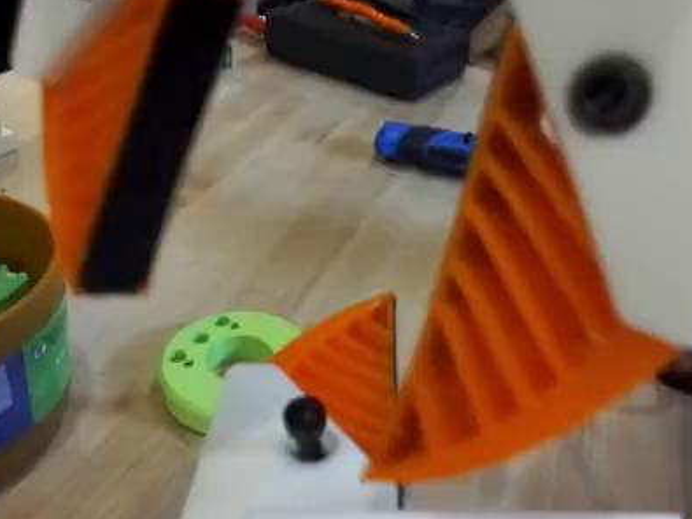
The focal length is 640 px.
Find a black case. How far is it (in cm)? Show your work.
Location: (319, 41)
Endpoints: (267, 33), (463, 69)
Size in the image = sqrt((463 - 267)**2 + (69 - 33)**2) = 199 px
Actual size ~ 26.6 cm
Distance = focal length * actual size / size in the image = 640 * 26.6 / 199 = 85.5 cm
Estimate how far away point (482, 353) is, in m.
0.12
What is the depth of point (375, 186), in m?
0.60
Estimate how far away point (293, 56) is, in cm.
83.0
